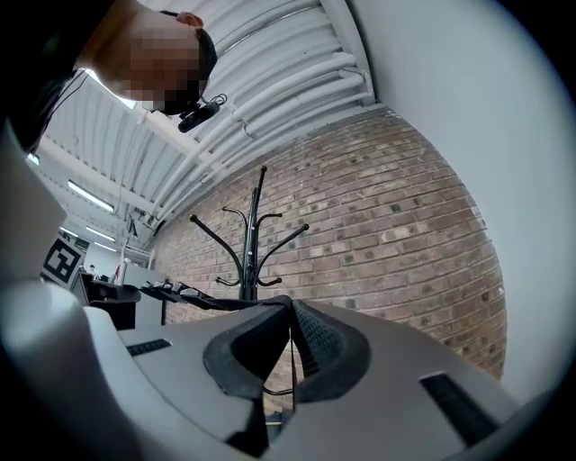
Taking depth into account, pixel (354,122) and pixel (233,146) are 103.0cm apart.
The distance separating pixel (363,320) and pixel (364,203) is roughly 62.1cm.
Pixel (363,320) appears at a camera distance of 6.8cm.
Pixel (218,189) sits 140.5cm from the camera.
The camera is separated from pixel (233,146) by 106.1cm.
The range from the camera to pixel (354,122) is 81.7cm.
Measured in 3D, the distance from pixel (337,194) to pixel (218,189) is 132.7cm.
